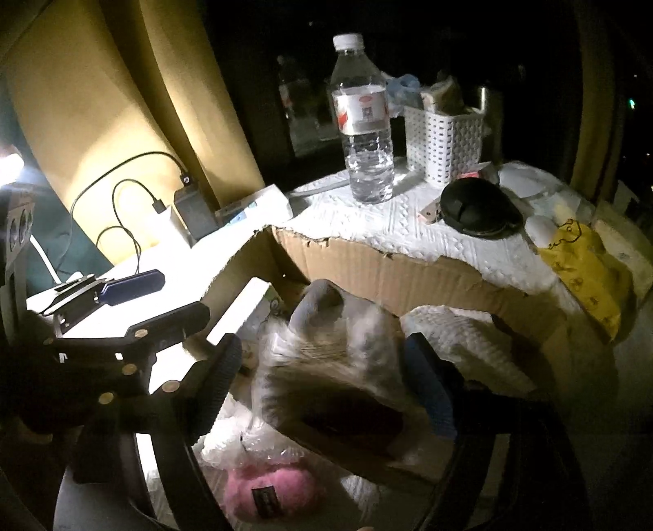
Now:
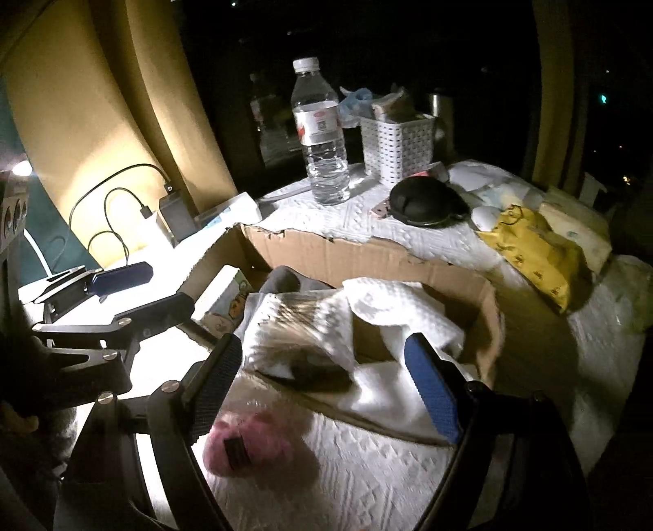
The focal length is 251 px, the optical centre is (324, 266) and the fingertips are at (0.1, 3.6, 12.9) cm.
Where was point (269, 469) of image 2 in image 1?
[303, 521]
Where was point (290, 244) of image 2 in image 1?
[334, 254]
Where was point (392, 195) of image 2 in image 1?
[443, 198]
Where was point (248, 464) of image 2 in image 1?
[280, 516]
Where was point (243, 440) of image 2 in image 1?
[275, 491]
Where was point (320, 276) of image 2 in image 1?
[368, 294]
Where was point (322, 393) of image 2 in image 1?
[368, 448]
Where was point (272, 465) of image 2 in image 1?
[307, 518]
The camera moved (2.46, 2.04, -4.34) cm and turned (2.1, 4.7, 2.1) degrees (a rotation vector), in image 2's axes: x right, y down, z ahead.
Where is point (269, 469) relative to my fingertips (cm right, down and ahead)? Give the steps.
In image 1: (303, 521)
Lens distortion: too large to triangulate
Estimated depth ≈ 13.5 cm
Right of the camera ≈ -4.0 cm
Down from the camera ≈ 14.7 cm
Offset = (right, down, depth) - fingertips = (-4.0, 14.7, 13.5) - (0.1, 3.6, 12.9) = (-4.1, 11.1, 0.6) cm
Would closing now pinch that exact spot? no
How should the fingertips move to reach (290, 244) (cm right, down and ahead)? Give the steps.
In image 1: (334, 254)
Lens distortion: small
Without the rotation = (334, 254) rotated by (-2.1, -4.7, -2.1) degrees = (313, 263)
Parallax in x = 313 - 290 = 23 px
Pixels from centre = 313 - 324 = -11 px
Depth = (focal length × move right - pixels from centre × move ahead) / parallax = (251 × 2.46 - (-11) × (-4.34)) / 23 = (617.46 - 47.74) / 23 = 569.72 / 23 = 24.8 cm
Right of the camera = (x - centre x) × depth / focal length = (290 - 324) × 24.8 / 251 = -3.4 cm
Down from the camera = (y - centre y) × depth / focal length = (244 - 266) × 24.8 / 251 = -2.2 cm
Offset = (right, down, depth) - fingertips = (-3.4, -2.2, 24.8) - (0.1, 3.6, 12.9) = (-3.5, -5.8, 11.9) cm
Would closing now pinch that exact spot? no
